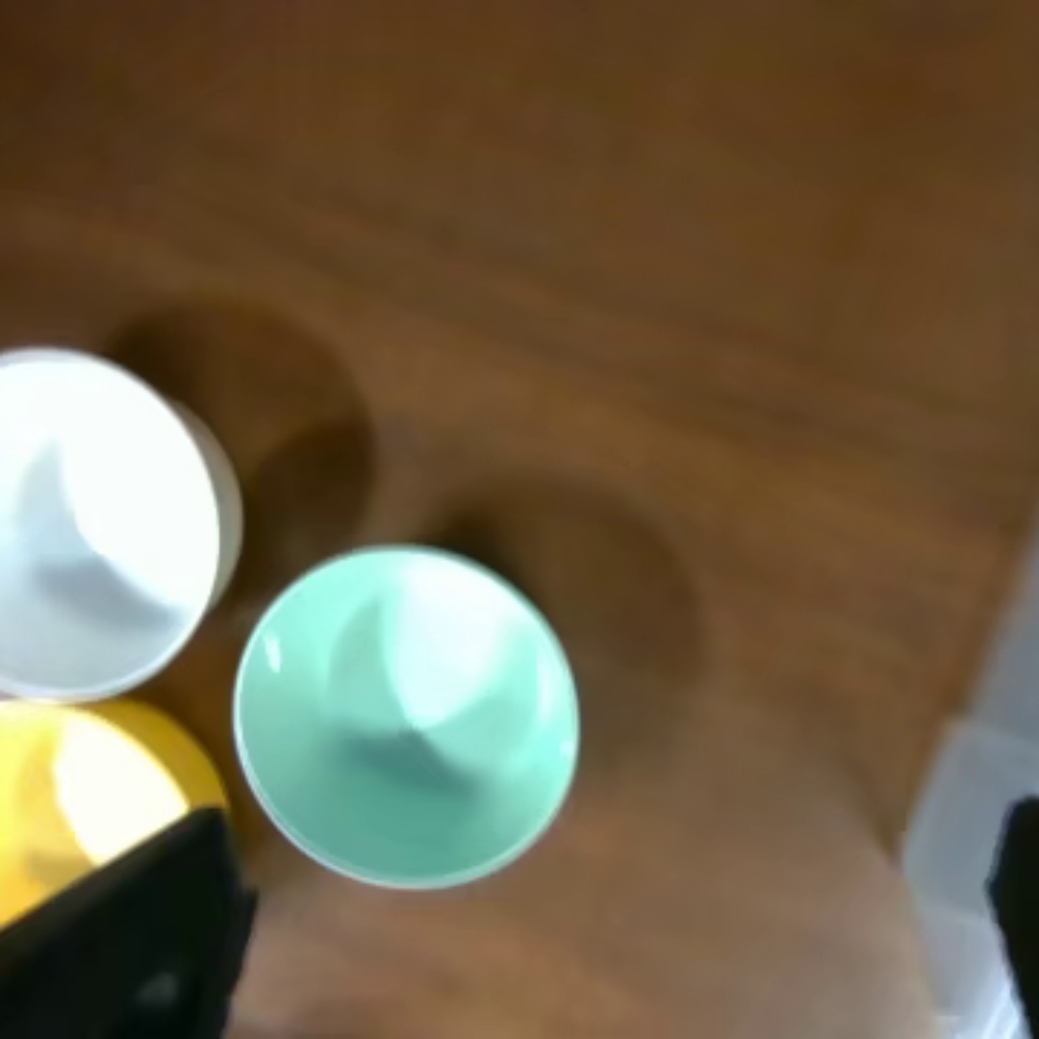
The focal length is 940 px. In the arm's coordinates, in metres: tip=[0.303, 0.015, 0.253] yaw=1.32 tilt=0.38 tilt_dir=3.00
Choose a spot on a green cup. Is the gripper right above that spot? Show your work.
Green cup: pixel (408, 694)
Where the gripper would land: (659, 557)
Offset right in the image ≈ -0.098 m
Offset up in the image ≈ -0.056 m
Image right, in the arm's axes = (cos(yaw), sin(yaw)) = (cos(1.32), sin(1.32)) = (0.248, 0.969)
Image up, in the arm's axes = (-sin(yaw), cos(yaw)) = (-0.969, 0.248)
Move = offset right × image right + offset up × image up = -0.098 × (0.248, 0.969) + (-0.056) × (-0.969, 0.248) = (0.030, -0.109) m
Target = tip + move = (0.303, 0.015) + (0.030, -0.109) = (0.333, -0.094) m
Length of the move = √(0.030² + (-0.109)²) = 0.113 m
Lined up (within 0.02 m)? 0.113 ≥ 0.02, so no
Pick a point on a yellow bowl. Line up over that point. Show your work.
Yellow bowl: pixel (41, 783)
Where the gripper would land: (659, 557)
Offset right in the image ≈ -0.248 m
Offset up in the image ≈ -0.096 m
Image right, in the arm's axes = (cos(yaw), sin(yaw)) = (cos(1.32), sin(1.32)) = (0.248, 0.969)
Image up, in the arm's axes = (-sin(yaw), cos(yaw)) = (-0.969, 0.248)
Move = offset right × image right + offset up × image up = -0.248 × (0.248, 0.969) + (-0.096) × (-0.969, 0.248) = (0.032, -0.264) m
Target = tip + move = (0.303, 0.015) + (0.032, -0.264) = (0.335, -0.249) m
Length of the move = √(0.032² + (-0.264)²) = 0.266 m
Lined up before the move (within 0.02 m)? 0.266 ≥ 0.02, so no
